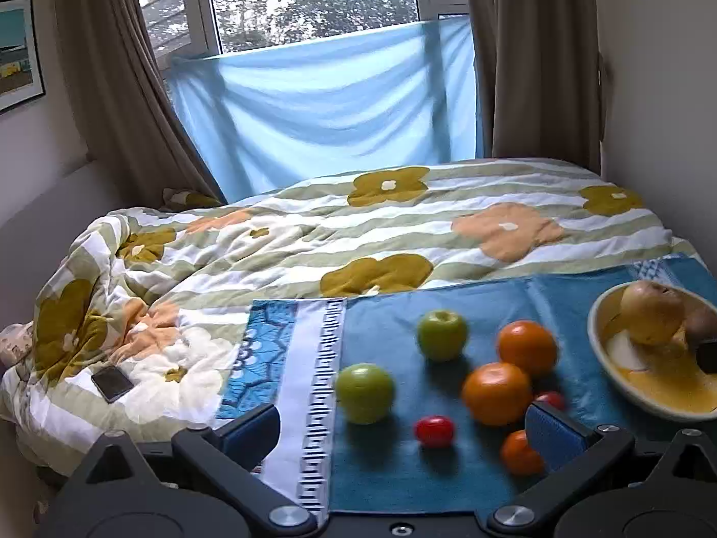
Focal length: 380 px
**Question:** Judging by the image, how wide do you think the red cherry tomato @ x=435, y=432 is (cm)? A rough figure will do.
**Answer:** 3 cm.

**Question:** Is the green apple @ x=441, y=330's width under 6.2 cm? Reply YES or NO.
**Answer:** YES.

**Question:** which one is more distant the flowered quilt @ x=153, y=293 or the red cherry tomato @ x=435, y=432
**Answer:** The flowered quilt.

**Question:** What is the distance between the camera and the green apple @ x=441, y=330 (cm)? A rough figure will do.
**Answer:** 36 cm.

